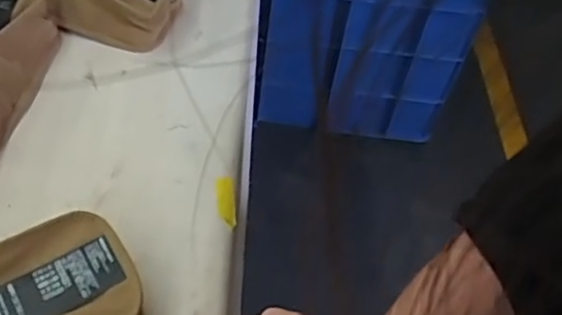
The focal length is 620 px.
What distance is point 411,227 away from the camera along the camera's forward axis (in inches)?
55.12

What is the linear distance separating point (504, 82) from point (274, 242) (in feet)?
2.05

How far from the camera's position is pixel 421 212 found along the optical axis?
1.42 meters

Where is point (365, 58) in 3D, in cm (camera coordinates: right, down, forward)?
(17.2, -20.5, 130.0)

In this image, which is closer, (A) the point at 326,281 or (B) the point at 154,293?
(B) the point at 154,293

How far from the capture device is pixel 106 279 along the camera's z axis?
1.219 feet

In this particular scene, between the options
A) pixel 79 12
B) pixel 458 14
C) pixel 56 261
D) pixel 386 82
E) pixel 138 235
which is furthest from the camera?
pixel 386 82

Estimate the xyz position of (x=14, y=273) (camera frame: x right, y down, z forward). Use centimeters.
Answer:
(-16.5, 7.2, 37.5)

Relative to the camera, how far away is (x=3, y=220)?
44.7cm

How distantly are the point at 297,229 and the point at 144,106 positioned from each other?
87.8cm

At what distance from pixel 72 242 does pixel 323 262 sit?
0.98 m

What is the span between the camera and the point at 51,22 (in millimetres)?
544

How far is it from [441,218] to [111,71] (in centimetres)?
103.0

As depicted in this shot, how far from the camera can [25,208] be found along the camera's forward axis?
451 mm

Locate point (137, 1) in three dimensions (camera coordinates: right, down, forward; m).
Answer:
(-0.126, -0.137, 0.534)

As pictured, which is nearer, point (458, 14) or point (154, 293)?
point (154, 293)

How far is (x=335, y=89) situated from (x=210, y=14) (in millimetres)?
788

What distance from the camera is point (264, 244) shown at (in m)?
1.32

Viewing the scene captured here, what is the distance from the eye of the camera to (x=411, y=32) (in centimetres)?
124.2

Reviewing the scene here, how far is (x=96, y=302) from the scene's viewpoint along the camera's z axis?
1.189ft

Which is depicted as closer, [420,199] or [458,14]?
[458,14]

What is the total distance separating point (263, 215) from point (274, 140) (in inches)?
7.04

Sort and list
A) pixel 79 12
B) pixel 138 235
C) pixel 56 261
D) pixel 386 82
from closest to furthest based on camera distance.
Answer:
pixel 56 261
pixel 138 235
pixel 79 12
pixel 386 82
